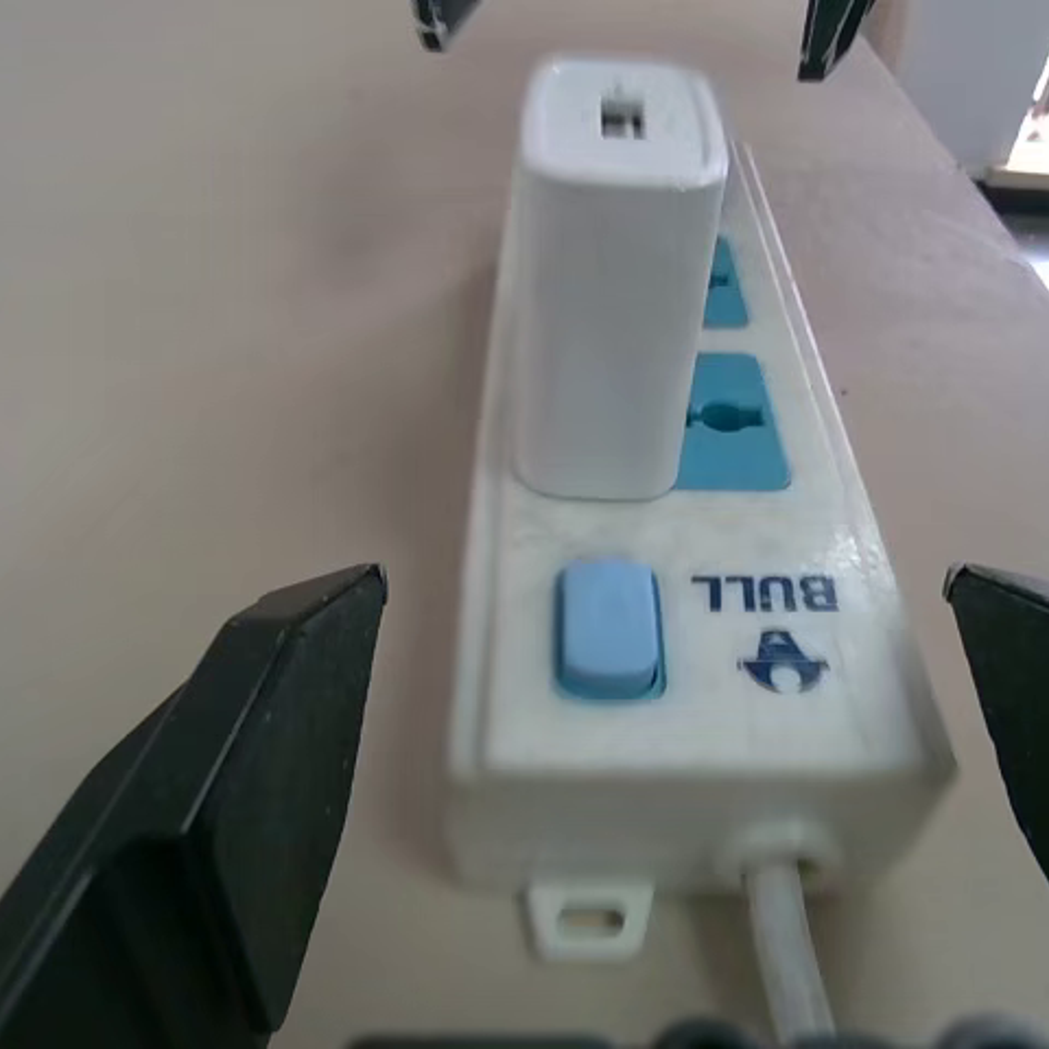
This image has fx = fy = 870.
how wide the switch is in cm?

approximately 1.2 centimeters

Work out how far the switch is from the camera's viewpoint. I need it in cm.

approximately 10.3 centimeters

